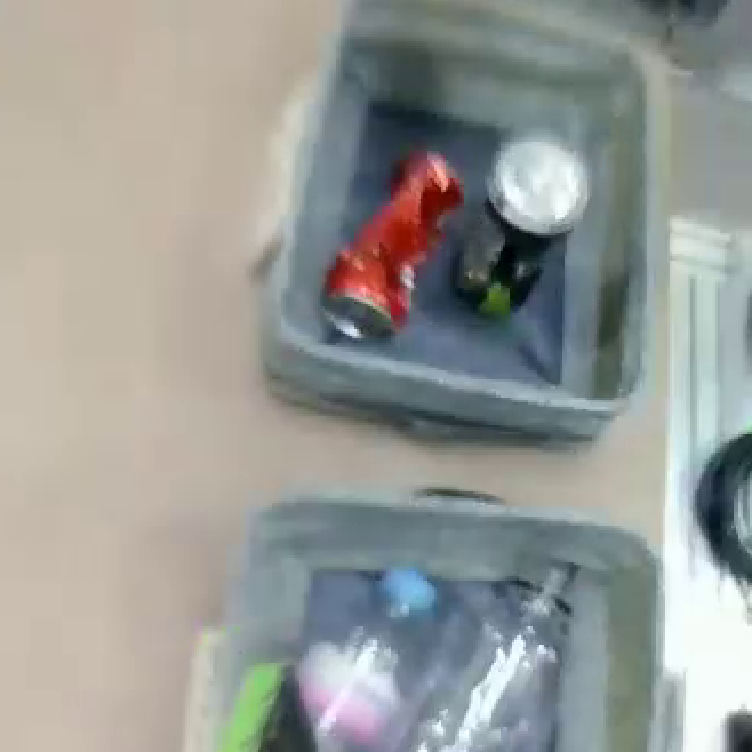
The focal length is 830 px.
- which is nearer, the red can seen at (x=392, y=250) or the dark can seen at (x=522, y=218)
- The dark can
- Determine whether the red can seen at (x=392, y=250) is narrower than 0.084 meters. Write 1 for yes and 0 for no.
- 1
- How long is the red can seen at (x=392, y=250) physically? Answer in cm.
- About 13.1 centimeters
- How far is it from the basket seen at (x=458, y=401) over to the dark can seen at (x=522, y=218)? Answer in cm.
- About 11.0 centimeters
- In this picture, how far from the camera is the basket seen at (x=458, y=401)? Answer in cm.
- About 47.6 centimeters
